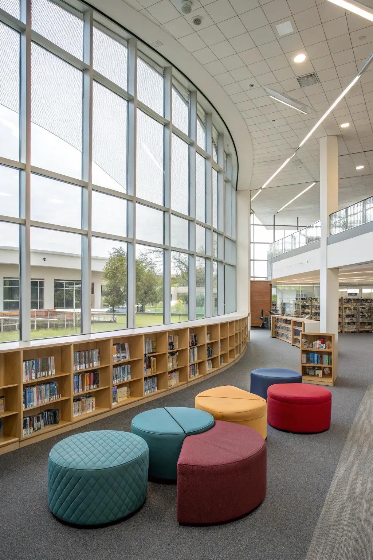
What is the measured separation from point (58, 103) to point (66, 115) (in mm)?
198

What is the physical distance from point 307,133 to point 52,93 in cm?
754

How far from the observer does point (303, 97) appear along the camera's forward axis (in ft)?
28.0

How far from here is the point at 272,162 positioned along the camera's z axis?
12633 millimetres

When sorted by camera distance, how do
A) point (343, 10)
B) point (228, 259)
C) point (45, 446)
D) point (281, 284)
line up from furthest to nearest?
1. point (281, 284)
2. point (228, 259)
3. point (343, 10)
4. point (45, 446)

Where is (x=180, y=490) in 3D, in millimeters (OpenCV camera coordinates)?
(-45, 1580, 2676)

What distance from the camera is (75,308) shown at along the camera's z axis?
5.77 m

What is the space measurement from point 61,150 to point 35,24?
177 centimetres

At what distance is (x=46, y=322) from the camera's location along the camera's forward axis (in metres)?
5.29

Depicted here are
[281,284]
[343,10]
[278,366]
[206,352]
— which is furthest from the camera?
[281,284]

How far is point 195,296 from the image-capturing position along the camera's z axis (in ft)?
29.7

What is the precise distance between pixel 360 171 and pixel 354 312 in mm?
8047

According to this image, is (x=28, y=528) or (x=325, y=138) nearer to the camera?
(x=28, y=528)

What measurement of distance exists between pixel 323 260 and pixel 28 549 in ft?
31.7

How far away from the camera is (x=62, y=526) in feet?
8.77

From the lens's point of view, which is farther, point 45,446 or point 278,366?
point 278,366

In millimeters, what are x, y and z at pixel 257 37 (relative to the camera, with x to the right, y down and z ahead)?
(1310, -4476, 6598)

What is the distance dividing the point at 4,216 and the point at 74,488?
3.46m

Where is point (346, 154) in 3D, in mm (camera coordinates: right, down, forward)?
(5470, -4266, 12164)

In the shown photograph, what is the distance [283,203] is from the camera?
62.0 ft

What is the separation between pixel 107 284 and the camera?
6391 mm

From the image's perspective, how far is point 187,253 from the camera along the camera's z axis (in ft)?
28.9

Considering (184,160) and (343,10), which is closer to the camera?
(343,10)
